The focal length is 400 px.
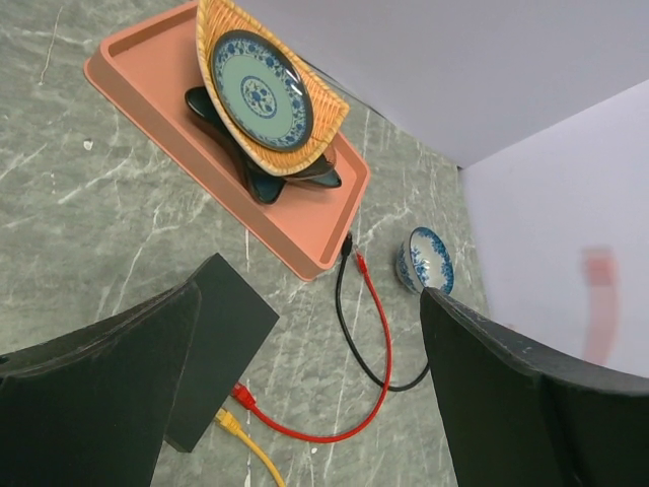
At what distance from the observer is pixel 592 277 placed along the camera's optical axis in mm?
754

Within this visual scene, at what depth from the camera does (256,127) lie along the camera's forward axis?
17.96 inches

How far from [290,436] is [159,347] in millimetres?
357

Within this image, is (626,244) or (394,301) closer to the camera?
(394,301)

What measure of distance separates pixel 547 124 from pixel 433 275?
0.469 meters

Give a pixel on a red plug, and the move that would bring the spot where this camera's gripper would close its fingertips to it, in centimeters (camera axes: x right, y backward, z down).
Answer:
(241, 396), offset (-7.4, -24.2, 13.1)

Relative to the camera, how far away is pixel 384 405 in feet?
1.774

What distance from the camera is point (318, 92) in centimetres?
53.3

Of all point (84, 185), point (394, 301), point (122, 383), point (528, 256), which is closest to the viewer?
point (122, 383)

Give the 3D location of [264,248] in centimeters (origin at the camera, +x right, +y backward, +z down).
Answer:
(-7.2, -48.7, 0.2)

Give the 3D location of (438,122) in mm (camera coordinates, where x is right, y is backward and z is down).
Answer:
(246, -841, -263)

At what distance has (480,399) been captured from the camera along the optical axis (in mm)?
91

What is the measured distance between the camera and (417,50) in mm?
672

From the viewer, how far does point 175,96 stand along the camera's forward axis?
1.478ft

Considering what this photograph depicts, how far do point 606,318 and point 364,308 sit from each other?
0.490m

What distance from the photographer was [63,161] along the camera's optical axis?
0.360m

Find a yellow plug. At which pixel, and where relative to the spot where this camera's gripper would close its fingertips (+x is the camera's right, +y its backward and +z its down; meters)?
(229, 421), offset (-0.082, -0.224, 0.148)

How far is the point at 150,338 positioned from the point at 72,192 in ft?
1.032

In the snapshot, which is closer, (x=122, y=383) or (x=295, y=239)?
(x=122, y=383)
